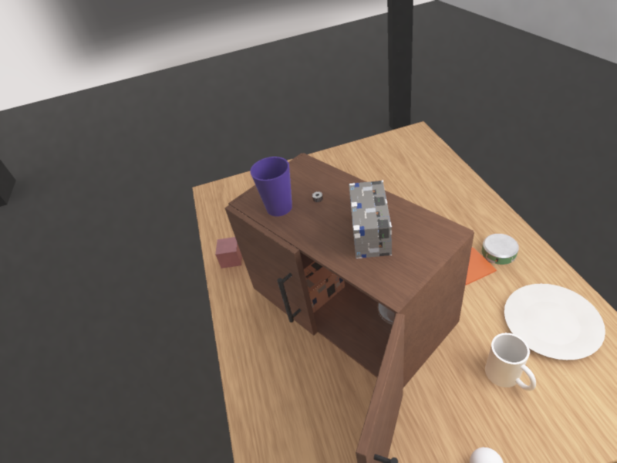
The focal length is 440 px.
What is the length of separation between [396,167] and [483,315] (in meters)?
0.62

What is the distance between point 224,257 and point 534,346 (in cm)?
78.9

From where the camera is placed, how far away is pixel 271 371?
99.1 centimetres

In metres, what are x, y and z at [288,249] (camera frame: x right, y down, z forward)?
(-0.038, 0.035, 0.851)

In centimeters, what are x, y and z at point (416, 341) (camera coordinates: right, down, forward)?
(21.0, 21.3, 84.9)

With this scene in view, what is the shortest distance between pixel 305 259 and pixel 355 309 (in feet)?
0.72

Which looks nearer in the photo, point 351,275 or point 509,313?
point 351,275

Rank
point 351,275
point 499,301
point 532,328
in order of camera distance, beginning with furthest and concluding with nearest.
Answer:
point 499,301 > point 532,328 > point 351,275

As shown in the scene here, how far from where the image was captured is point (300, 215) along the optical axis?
3.009ft

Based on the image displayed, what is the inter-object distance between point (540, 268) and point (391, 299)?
56.7cm

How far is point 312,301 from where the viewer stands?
1052 mm

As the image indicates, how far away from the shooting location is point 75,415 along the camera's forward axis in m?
1.97

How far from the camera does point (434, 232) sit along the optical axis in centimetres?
82.9

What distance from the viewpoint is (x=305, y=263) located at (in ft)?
3.94

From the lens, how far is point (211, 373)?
2.02 metres

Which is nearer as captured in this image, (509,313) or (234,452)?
(234,452)

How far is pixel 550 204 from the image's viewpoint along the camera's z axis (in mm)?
2486

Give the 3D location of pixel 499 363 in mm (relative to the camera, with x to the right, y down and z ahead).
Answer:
(370, 257, 848)

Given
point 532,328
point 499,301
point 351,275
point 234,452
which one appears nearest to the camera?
point 351,275

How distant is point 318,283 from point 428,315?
296 millimetres

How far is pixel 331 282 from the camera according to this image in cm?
106.8

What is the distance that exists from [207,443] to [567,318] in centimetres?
145.3

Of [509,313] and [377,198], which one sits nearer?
[377,198]
